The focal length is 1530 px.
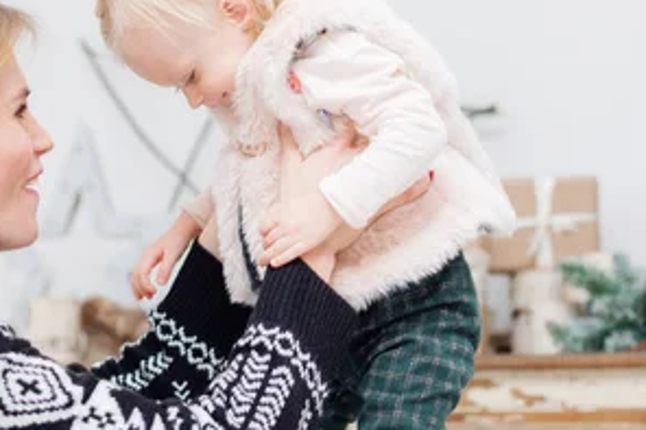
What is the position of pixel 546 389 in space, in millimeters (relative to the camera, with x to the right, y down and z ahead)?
(404, 316, 2819)

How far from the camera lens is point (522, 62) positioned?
11.3 feet

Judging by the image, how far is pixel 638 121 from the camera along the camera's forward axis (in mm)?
3352

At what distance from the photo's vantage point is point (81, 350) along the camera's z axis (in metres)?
3.35

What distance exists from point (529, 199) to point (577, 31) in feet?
1.47

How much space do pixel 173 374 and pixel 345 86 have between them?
1.16ft

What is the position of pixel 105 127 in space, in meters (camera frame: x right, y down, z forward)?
(-0.54, -0.22, 3.81)

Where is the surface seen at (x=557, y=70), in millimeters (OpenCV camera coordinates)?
(517, -319, 3424)

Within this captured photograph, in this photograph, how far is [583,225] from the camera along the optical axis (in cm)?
320

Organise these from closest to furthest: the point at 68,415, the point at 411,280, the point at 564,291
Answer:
1. the point at 68,415
2. the point at 411,280
3. the point at 564,291

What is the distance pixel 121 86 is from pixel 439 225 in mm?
2341

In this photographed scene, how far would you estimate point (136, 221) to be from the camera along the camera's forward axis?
12.2ft

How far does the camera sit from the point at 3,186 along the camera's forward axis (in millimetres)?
1418

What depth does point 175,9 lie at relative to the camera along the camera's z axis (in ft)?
5.32

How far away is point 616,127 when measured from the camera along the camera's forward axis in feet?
11.0

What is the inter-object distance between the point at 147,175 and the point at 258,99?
7.19ft

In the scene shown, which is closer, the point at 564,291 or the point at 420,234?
the point at 420,234

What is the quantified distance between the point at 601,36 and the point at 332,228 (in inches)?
82.8

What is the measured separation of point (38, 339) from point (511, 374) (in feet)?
3.53

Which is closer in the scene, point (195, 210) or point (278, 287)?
point (278, 287)

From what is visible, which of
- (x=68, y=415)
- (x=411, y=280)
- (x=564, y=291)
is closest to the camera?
(x=68, y=415)

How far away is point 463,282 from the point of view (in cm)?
166

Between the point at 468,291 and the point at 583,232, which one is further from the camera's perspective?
the point at 583,232
